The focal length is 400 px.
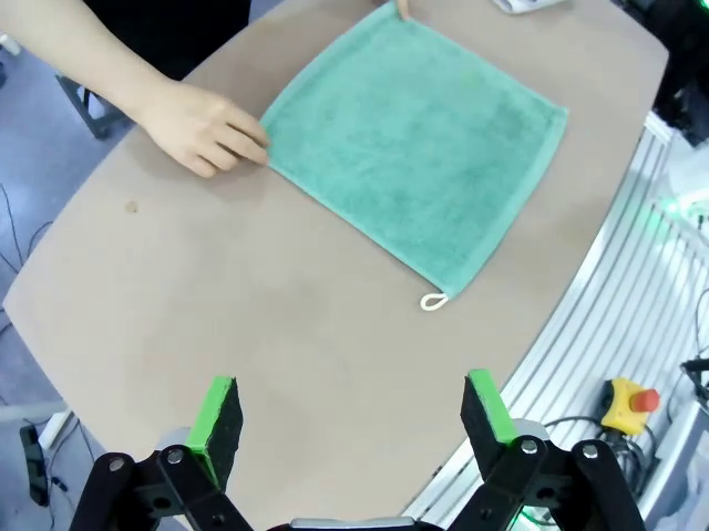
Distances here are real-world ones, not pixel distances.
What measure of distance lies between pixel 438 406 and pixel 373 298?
0.467 feet

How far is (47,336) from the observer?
16.76 inches

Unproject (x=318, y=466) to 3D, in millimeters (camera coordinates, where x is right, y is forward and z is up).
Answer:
(-38, 407, -213)

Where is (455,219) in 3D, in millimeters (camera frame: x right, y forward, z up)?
(123, 471, 64)

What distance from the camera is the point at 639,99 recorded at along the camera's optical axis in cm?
53.2

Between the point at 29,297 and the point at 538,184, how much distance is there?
28.33 inches

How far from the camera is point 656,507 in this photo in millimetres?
458

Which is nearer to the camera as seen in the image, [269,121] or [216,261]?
[216,261]

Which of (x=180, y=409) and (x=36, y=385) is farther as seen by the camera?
(x=36, y=385)

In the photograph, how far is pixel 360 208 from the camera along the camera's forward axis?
0.470 metres

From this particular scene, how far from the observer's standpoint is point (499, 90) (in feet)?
1.691

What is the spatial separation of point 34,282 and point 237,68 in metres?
0.424

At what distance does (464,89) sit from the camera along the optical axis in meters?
0.513

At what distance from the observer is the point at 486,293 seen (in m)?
0.454

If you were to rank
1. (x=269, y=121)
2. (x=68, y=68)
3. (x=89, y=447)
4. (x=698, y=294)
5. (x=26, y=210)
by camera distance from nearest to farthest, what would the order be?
(x=68, y=68) < (x=269, y=121) < (x=698, y=294) < (x=89, y=447) < (x=26, y=210)

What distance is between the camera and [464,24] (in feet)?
1.781

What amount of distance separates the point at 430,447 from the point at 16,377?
5.705 ft

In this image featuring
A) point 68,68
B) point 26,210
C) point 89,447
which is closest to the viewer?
point 68,68

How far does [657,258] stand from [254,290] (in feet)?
2.350

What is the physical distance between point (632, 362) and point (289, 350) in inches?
22.80

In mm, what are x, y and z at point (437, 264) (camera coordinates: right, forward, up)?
(97, 458, 9)

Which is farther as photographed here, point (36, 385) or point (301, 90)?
point (36, 385)

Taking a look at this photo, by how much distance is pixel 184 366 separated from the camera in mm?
427
